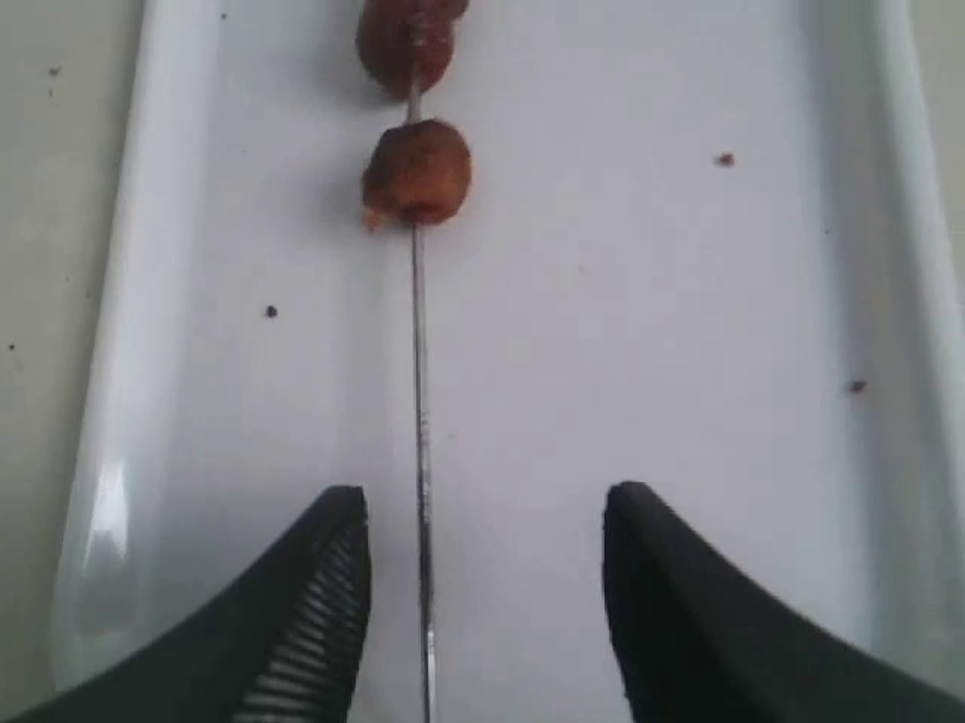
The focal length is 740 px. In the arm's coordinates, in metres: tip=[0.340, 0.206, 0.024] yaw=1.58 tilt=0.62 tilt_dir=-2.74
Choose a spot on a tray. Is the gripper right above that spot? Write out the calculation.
Tray: at (658, 315)
Spot straight below the gripper: (534, 529)
Gap right in the picture: about 0.027 m
Gap up in the picture: about 0.047 m
Picture right, in the arm's axes = (cos(yaw), sin(yaw)) = (cos(1.58), sin(1.58)) = (-0.009, 1.000)
Picture up, in the arm's axes = (-sin(yaw), cos(yaw)) = (-1.000, -0.009)
Move = gap right * picture right + gap up * picture up = 0.027 * (-0.009, 1.000) + 0.047 * (-1.000, -0.009) = (-0.047, 0.027) m
New position = tip + move = (0.340, 0.206) + (-0.047, 0.027) = (0.293, 0.233) m
Length of the move = sqrt((-0.047)^2 + 0.027^2) = 0.054 m
Lined up (within 0.02 m)? 0.054 >= 0.02, so no
